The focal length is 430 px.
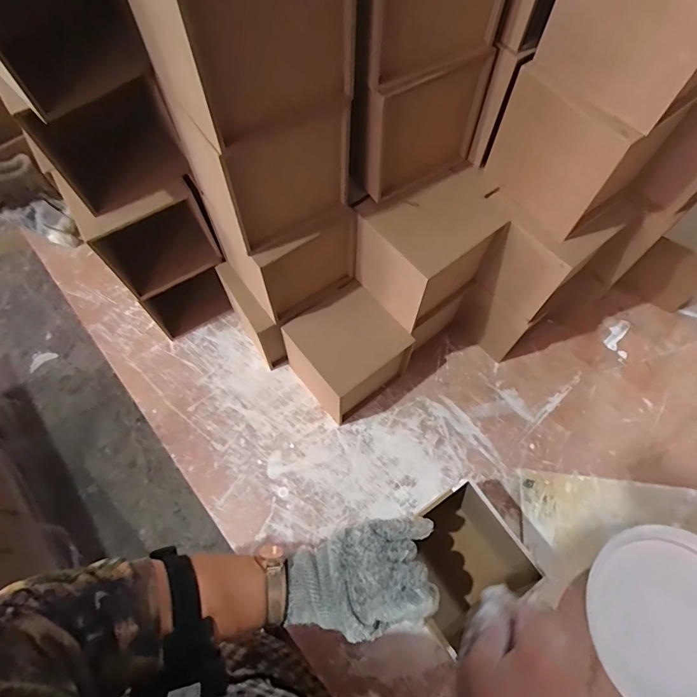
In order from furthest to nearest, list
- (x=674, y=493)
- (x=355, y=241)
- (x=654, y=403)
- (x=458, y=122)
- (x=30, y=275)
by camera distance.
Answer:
(x=30, y=275) > (x=654, y=403) > (x=674, y=493) > (x=355, y=241) > (x=458, y=122)

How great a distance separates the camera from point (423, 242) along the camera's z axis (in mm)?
405

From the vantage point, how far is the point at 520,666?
301mm

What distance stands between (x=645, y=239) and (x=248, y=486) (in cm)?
52.4

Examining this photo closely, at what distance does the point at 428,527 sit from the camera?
0.403m

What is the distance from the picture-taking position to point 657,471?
20.90 inches

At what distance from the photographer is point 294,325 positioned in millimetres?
501

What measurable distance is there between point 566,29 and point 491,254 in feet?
0.665

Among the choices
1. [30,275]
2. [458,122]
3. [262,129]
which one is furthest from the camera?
[30,275]

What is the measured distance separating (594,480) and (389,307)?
1.084ft

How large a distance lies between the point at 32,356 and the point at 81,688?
1.524 meters

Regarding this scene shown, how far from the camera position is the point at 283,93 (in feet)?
0.932

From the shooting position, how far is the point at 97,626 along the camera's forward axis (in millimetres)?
284

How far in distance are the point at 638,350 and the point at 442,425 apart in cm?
30.1

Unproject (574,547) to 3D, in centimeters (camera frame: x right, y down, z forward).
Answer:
(25.6, 22.5, 49.1)

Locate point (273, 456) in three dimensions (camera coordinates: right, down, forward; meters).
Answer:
(-0.094, 0.136, 0.546)

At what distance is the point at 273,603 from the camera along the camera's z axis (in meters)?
0.368

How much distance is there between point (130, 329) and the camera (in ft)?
2.049

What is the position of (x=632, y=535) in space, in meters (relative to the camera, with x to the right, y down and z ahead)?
(0.300, 0.198, 0.457)

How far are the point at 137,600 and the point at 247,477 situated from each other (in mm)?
234

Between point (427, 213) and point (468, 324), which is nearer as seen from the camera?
point (427, 213)
